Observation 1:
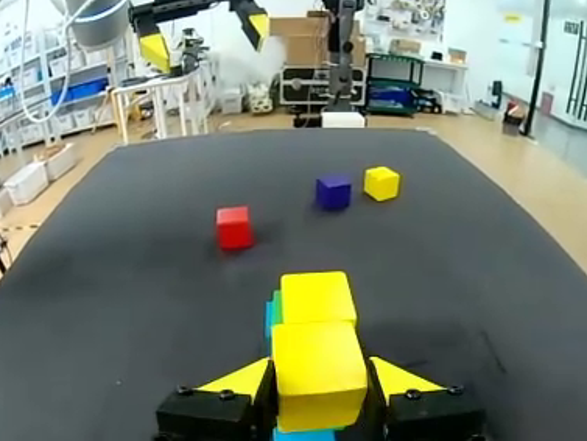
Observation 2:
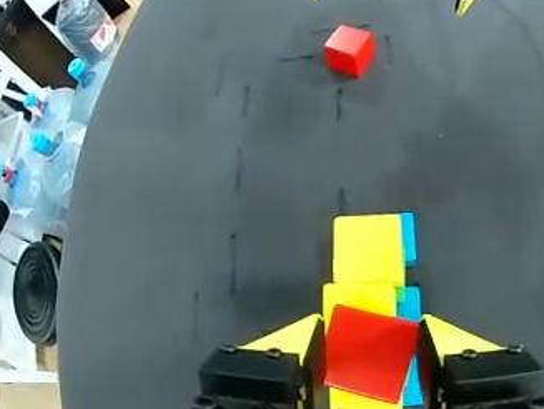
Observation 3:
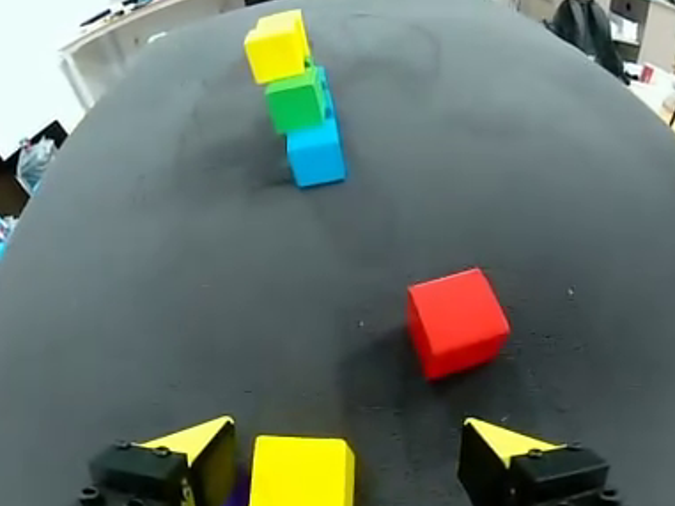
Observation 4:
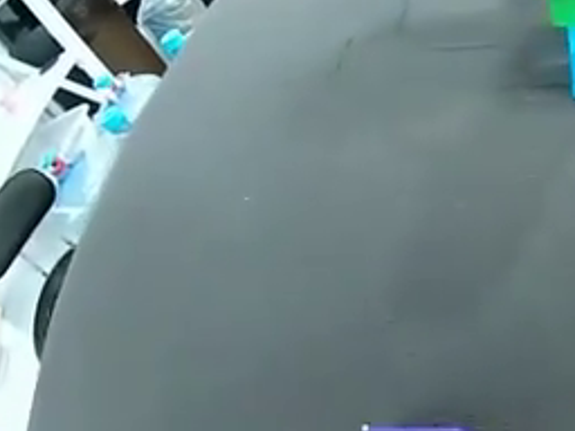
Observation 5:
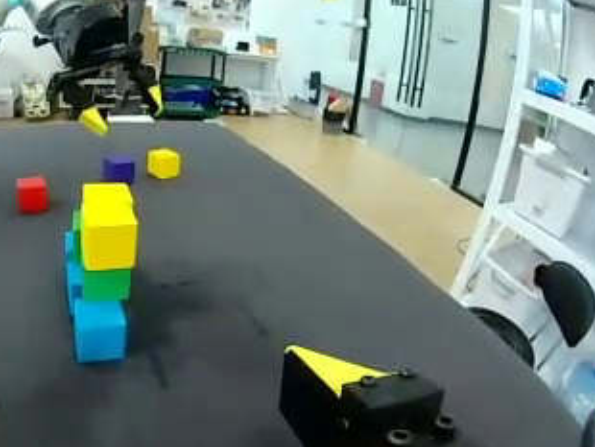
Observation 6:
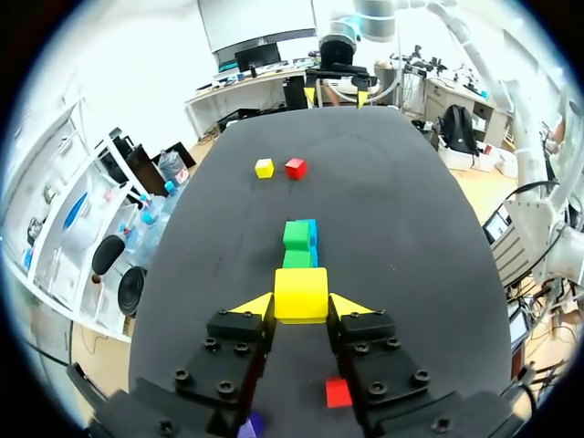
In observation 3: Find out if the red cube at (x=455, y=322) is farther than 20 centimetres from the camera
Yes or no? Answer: no
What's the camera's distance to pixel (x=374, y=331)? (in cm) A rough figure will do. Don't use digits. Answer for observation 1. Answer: twenty-three centimetres
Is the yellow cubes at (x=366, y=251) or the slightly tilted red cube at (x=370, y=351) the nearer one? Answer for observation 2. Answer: the slightly tilted red cube
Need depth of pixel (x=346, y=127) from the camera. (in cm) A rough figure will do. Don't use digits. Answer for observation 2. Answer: twenty-seven centimetres
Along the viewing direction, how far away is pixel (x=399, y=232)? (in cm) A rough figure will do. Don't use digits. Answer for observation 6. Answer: twenty-eight centimetres
